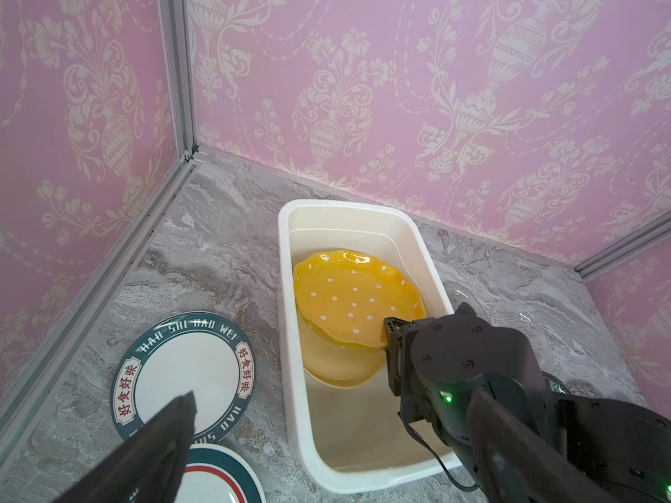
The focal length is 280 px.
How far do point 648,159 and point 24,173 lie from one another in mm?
1105

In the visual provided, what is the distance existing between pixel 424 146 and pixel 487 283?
358 millimetres

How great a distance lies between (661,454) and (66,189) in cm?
62.1

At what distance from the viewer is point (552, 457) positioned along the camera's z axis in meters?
0.067

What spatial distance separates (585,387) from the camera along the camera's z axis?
62.9 centimetres

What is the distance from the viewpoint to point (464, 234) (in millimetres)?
807

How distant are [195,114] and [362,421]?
0.696m

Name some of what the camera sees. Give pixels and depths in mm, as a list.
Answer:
- dotted yellow plate (350, 296): 423 mm

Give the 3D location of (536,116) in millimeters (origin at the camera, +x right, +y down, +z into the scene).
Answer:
(416, -262, 588)

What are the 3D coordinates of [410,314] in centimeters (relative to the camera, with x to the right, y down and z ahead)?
(11.0, 8.6, 41.9)

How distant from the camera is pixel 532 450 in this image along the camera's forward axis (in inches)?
2.71

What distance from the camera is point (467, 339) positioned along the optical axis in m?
0.186

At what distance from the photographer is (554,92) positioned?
0.552 m

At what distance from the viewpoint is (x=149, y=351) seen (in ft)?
1.332

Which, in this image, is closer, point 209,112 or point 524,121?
point 524,121

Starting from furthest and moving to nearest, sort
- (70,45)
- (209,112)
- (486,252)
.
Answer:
1. (486,252)
2. (209,112)
3. (70,45)

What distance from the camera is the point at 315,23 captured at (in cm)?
50.7

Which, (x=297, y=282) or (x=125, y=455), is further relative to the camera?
(x=297, y=282)
